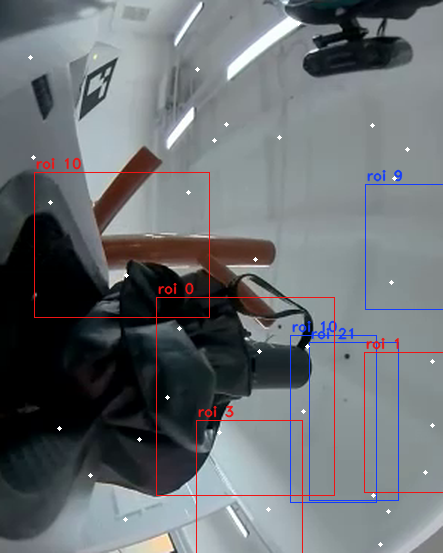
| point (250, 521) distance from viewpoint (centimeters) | 129.5 |
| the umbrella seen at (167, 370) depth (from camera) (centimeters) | 7.8 |
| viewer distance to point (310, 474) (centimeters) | 184.4 |
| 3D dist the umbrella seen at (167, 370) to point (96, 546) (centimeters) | 247.0 |
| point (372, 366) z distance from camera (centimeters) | 180.8 |
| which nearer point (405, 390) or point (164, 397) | point (164, 397) |
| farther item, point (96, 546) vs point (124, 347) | point (96, 546) |
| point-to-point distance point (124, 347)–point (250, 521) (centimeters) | 261.3 |
